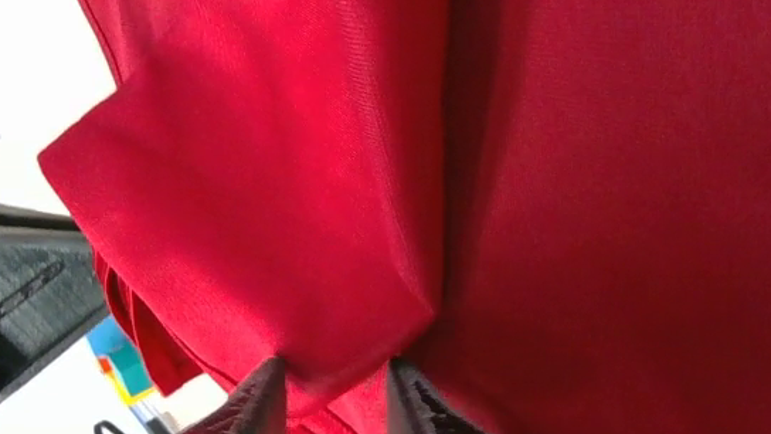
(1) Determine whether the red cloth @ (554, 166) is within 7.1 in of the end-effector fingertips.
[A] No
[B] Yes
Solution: B
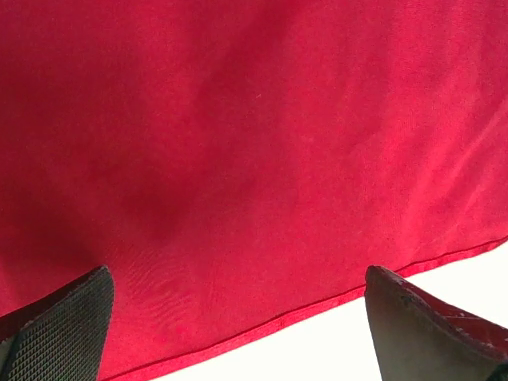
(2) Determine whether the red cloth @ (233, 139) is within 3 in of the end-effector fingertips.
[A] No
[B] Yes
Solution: B
